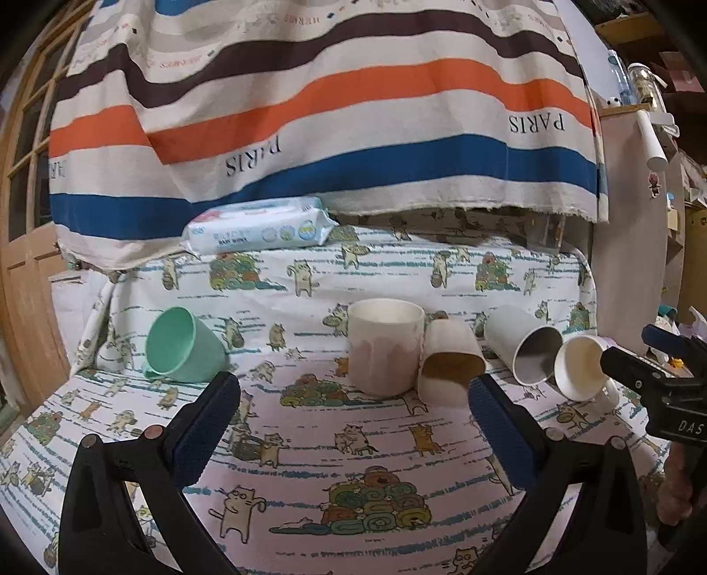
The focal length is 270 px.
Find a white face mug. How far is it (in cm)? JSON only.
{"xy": [570, 366], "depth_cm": 24.4}
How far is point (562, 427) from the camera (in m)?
0.192
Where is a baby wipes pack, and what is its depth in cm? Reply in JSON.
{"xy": [288, 222], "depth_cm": 33.2}
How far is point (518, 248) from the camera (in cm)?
42.2
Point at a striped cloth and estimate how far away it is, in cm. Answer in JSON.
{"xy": [190, 106], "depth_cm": 27.8}
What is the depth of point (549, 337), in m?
0.280
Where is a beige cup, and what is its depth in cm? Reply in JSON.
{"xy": [386, 330], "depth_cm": 25.7}
